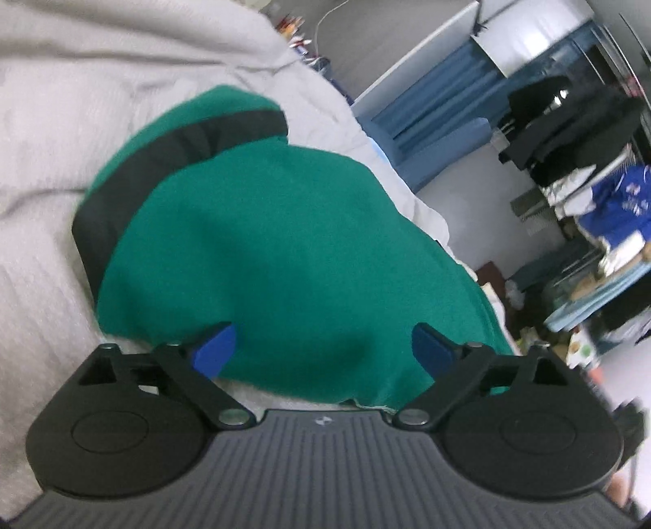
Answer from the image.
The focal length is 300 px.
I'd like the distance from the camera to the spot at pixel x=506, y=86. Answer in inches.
66.6 in
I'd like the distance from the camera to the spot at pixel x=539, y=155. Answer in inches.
44.8 in
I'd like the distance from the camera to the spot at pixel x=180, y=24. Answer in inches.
12.1 in
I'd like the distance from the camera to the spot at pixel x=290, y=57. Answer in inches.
23.7 in
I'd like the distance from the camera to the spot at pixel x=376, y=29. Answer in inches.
46.3 in
